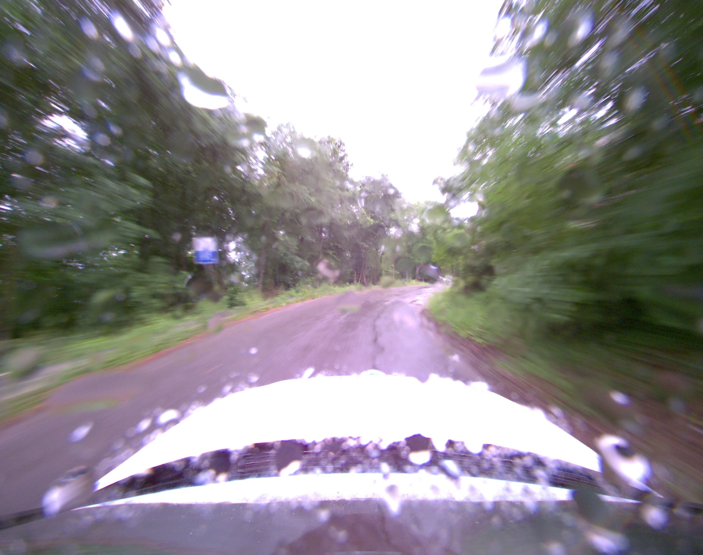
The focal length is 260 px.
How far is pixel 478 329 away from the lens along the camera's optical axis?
617 cm

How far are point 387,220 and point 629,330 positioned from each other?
32.8 m

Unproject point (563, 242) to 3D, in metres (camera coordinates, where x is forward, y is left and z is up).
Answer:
(4.56, -3.59, 0.57)

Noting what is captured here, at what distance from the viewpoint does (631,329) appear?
3.61 meters

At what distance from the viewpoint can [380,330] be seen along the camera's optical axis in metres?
7.48

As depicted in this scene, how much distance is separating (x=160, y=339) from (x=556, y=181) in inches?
326

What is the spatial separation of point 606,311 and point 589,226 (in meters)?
1.40

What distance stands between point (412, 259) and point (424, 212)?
54.7 m

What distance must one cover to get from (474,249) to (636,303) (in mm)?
7032

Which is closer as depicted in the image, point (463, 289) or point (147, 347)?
point (147, 347)

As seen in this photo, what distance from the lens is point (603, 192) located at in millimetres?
3613

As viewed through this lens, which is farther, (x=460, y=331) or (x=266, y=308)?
(x=266, y=308)

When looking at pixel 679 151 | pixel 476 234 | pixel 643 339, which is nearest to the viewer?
pixel 679 151

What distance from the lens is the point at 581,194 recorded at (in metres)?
3.78

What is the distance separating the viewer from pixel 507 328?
5.58 metres

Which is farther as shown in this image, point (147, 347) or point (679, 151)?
point (147, 347)

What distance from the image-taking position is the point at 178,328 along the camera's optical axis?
6.60 meters

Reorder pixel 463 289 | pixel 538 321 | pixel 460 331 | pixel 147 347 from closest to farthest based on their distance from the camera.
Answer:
1. pixel 538 321
2. pixel 147 347
3. pixel 460 331
4. pixel 463 289

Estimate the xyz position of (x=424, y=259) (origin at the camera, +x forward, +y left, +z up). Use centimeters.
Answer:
(6027, -1569, 378)

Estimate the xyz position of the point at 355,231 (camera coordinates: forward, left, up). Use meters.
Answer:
(41.79, 0.06, 6.97)

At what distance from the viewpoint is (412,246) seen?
207 feet

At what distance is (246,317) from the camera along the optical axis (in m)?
9.59

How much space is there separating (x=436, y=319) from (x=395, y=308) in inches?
151
